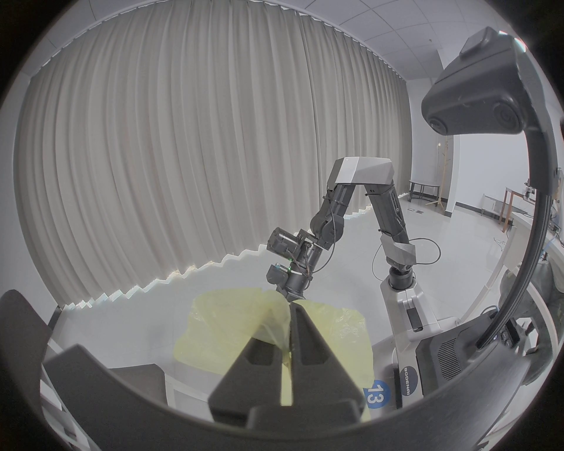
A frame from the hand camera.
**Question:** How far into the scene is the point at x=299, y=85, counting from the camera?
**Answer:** 44.0 in

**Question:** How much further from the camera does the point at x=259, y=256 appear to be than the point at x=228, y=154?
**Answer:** 12.0 in

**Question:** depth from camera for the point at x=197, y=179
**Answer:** 42.6 in

